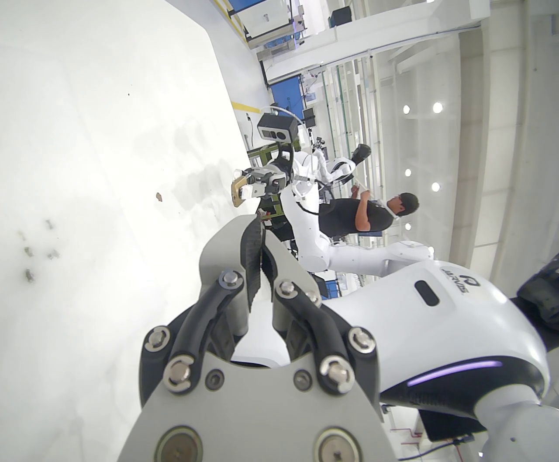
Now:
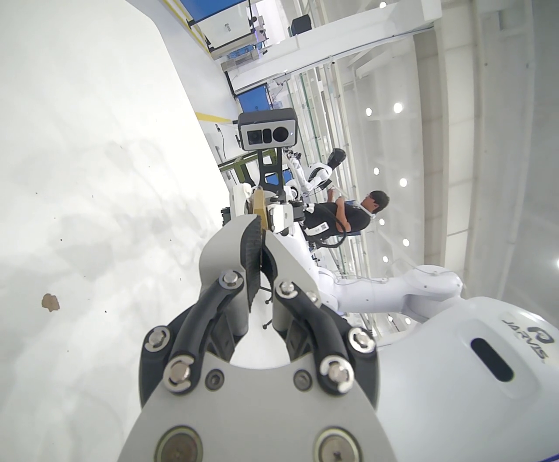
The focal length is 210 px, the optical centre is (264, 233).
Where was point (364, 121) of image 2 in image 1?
[400, 119]
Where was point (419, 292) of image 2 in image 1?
[397, 259]
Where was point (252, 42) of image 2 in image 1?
[290, 33]
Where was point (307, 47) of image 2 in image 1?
[345, 39]
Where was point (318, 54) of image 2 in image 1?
[356, 47]
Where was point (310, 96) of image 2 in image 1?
[345, 89]
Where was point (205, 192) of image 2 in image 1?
[233, 164]
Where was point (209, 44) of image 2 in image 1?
[247, 34]
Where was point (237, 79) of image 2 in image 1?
[272, 69]
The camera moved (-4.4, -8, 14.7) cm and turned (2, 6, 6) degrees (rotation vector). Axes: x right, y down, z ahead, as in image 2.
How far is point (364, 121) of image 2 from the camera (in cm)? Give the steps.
Same point in image 1: (400, 119)
Lens distortion: too large to triangulate
Depth by eye ≈ 477.5 cm
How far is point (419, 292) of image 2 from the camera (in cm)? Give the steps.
Same point in image 1: (397, 259)
Lens distortion: too large to triangulate
Depth by eye ≈ 47.5 cm
